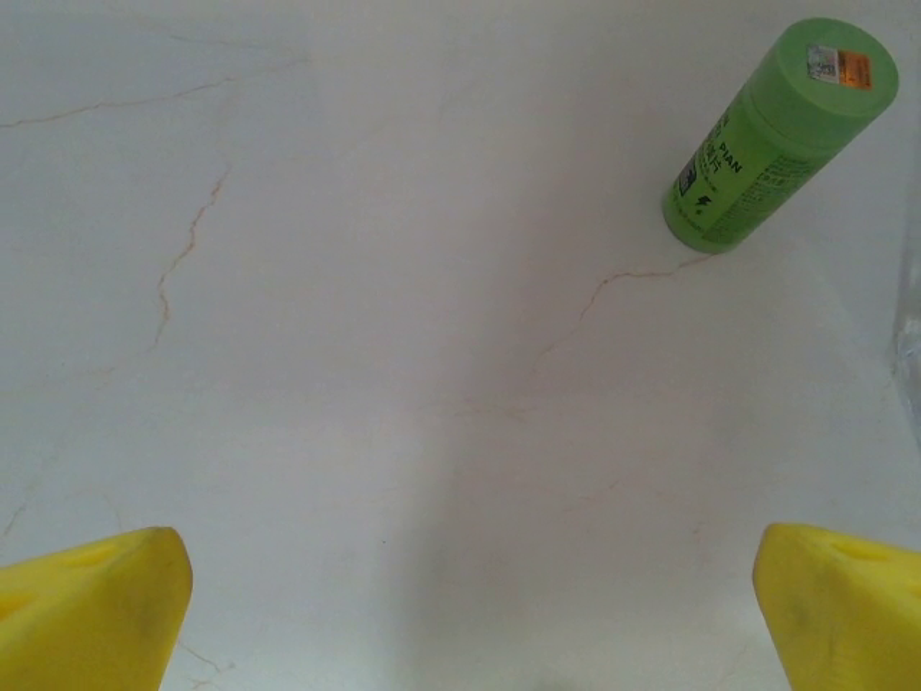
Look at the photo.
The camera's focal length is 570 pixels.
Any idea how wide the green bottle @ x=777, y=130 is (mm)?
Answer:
47 mm
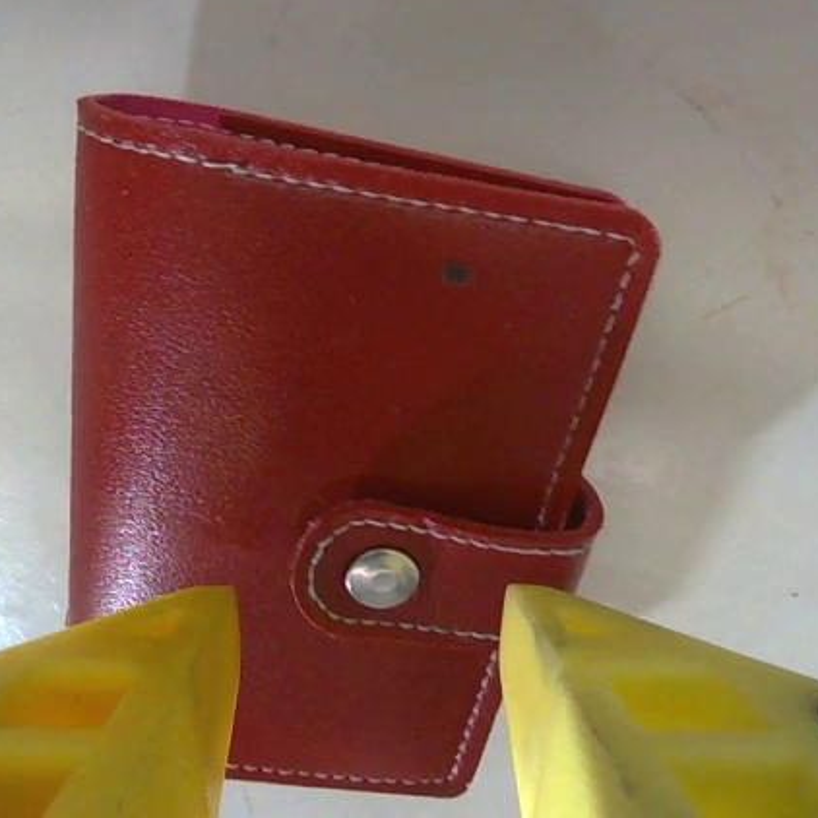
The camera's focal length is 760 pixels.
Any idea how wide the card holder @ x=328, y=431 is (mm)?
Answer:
77 mm
